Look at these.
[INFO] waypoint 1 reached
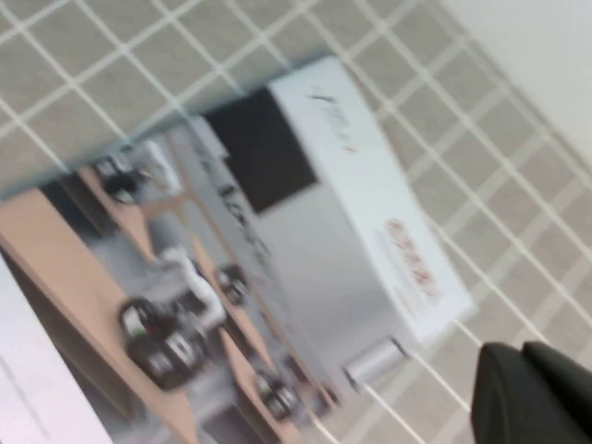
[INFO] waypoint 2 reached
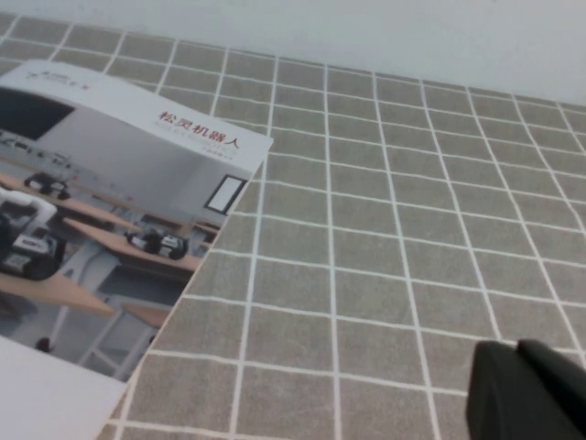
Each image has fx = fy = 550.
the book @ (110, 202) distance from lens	34 cm
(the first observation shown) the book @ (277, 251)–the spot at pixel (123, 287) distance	10 cm
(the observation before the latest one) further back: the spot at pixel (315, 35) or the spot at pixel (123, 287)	The spot at pixel (315, 35)
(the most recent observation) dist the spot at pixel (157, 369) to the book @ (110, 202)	12 cm
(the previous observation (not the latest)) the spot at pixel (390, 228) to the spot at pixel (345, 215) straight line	4 cm
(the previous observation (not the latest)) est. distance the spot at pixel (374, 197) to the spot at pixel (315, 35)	13 cm
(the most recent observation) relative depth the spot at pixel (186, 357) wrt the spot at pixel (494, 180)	-18 cm
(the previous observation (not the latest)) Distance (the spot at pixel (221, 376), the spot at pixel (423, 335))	14 cm
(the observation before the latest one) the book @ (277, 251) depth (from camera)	35 cm
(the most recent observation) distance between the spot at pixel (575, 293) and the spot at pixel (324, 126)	23 cm
